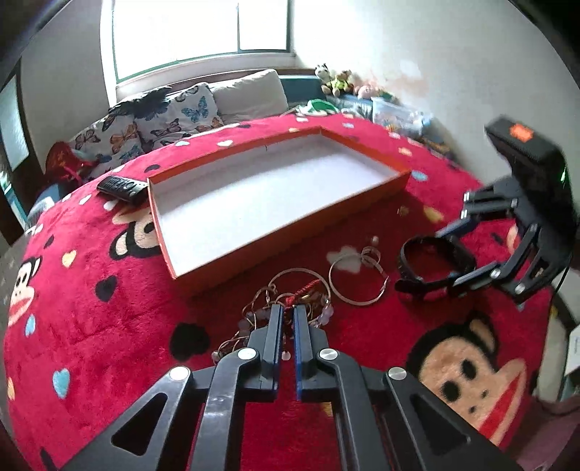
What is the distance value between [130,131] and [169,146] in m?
1.256

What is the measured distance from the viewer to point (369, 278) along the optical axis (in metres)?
0.179

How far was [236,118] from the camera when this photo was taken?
1443mm

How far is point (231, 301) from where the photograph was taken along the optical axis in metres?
0.166

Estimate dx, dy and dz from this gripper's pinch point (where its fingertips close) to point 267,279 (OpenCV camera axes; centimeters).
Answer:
(-1.8, -1.2, 4.8)

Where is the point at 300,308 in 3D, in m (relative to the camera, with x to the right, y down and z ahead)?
(0.005, 0.031, 0.117)

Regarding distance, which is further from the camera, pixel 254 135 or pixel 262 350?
pixel 254 135

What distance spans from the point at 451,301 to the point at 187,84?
86.90 inches

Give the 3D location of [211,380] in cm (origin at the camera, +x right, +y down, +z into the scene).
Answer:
(-2.9, 4.6, 6.7)

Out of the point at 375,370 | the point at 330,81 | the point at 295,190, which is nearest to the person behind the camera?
the point at 375,370

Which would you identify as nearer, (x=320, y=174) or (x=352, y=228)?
(x=352, y=228)

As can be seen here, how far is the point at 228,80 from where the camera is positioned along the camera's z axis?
156.4 centimetres

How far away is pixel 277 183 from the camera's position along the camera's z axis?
0.269 m

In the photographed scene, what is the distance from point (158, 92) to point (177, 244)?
1653 millimetres

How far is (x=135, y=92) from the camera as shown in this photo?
132.9cm

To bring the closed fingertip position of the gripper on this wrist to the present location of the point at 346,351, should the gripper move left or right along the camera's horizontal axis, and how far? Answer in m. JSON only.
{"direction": "right", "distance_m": 0.038}

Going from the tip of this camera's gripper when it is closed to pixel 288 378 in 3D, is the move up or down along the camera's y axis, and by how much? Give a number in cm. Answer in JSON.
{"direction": "down", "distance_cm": 4.7}

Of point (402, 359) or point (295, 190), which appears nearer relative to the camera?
point (402, 359)

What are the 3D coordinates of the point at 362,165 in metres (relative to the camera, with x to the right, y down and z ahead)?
(0.111, -0.134, 0.312)

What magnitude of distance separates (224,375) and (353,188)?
255 millimetres

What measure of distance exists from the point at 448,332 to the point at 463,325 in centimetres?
2.0

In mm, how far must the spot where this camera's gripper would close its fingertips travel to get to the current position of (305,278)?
52

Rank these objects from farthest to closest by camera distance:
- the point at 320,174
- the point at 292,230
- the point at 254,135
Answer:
the point at 254,135, the point at 320,174, the point at 292,230

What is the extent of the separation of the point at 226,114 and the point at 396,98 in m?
1.400

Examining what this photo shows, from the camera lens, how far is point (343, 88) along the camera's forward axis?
1.609 meters

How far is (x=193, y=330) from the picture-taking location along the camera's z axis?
0.490 ft

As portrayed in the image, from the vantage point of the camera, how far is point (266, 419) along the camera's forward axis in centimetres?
10.8
